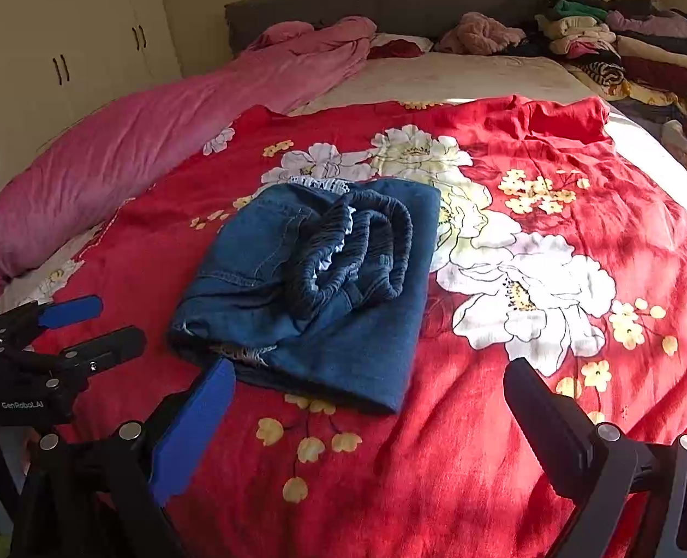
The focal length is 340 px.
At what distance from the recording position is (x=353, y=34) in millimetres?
1320

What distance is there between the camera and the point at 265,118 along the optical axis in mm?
696

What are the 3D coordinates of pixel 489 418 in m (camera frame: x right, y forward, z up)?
(0.082, 0.167, -0.081)

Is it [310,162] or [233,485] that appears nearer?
[233,485]

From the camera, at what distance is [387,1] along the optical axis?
1.47 metres

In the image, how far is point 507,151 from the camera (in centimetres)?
40.3

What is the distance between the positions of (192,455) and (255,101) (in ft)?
2.71

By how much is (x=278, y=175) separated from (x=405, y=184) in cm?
20.4

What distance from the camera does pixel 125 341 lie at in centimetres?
15.1

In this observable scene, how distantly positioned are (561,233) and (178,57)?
319.5cm

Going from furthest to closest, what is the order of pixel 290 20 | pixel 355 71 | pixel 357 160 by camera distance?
pixel 290 20 > pixel 355 71 > pixel 357 160

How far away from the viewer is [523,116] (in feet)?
1.41

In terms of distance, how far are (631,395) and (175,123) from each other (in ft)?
2.68

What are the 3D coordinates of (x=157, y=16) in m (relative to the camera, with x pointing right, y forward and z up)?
(-1.625, 1.826, 2.157)

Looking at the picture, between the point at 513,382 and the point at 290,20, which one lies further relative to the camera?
the point at 290,20

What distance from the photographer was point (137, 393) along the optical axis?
23.5cm

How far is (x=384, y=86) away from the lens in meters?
0.88

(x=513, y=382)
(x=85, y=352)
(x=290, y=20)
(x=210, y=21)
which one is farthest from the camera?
(x=210, y=21)

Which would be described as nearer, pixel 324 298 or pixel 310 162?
pixel 324 298

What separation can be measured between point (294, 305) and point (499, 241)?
19.0cm

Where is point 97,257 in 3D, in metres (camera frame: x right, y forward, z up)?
(-0.380, 0.413, 0.029)

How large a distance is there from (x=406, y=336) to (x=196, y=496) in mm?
182

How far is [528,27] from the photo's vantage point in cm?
122.1
